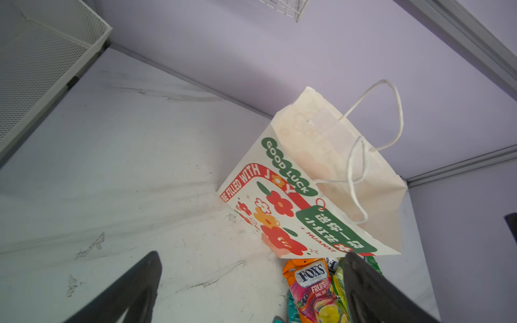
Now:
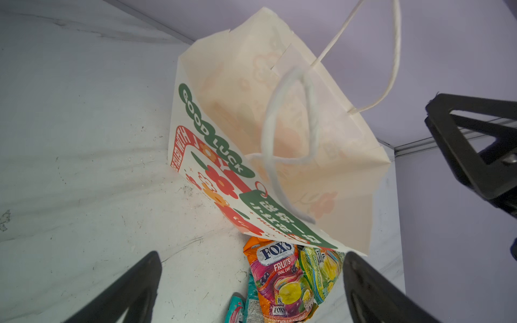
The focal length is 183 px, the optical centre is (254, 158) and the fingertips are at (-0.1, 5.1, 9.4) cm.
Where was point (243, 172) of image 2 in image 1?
[308, 192]
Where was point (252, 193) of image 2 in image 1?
[311, 209]
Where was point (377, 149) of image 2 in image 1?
[394, 177]
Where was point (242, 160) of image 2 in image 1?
[309, 183]
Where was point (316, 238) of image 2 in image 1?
[360, 243]
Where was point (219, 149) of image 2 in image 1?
[290, 177]
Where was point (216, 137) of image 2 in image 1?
[291, 170]
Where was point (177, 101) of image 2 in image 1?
[256, 148]
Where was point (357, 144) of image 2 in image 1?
[378, 174]
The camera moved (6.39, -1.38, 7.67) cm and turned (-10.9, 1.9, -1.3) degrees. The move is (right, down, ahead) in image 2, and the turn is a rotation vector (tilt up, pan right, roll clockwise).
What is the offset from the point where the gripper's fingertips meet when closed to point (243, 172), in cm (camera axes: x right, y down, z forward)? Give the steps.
Same point in image 1: (308, 192)
Lens distortion: small
Without the rotation = (308, 192) rotated by (10.9, -1.9, 1.3) degrees = (300, 158)
Shift in x = 300 - 243 = 57 px
Pixels from centre = 300 - 254 = 46 px
Depth = (focal length * move right - pixels from centre * move ahead) / shift = (183 * 6.39 - 46 * 7.67) / 57 = (1169.37 - 352.82) / 57 = 816.55 / 57 = 14.3 cm
Right of the camera = (x - centre x) * depth / focal length = (243 - 254) * 14.3 / 183 = -0.9 cm
Down from the camera = (y - centre y) * depth / focal length = (172 - 158) * 14.3 / 183 = 1.1 cm
From the fingertips = (right, down, depth) - fingertips = (-0.9, 1.1, 14.3) - (-0.1, 5.1, 9.4) = (-0.8, -4.0, 4.9) cm
Between the fingers? no
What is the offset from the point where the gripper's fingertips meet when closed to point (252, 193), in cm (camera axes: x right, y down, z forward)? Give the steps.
Same point in image 1: (311, 209)
Lens distortion: small
Without the rotation = (311, 209) rotated by (10.9, -1.9, 1.3) degrees = (302, 174)
Shift in x = 302 - 252 = 50 px
Pixels from centre = 302 - 254 = 48 px
Depth = (focal length * move right - pixels from centre * move ahead) / shift = (183 * 6.39 - 48 * 7.67) / 50 = (1169.37 - 368.16) / 50 = 801.21 / 50 = 16.0 cm
Right of the camera: about -0.1 cm
Down from the camera: about 2.9 cm
From the fingertips = (right, down, depth) - fingertips = (-0.1, 2.9, 16.0) - (-0.1, 5.1, 9.4) = (0.0, -2.2, 6.6) cm
Between the fingers? no
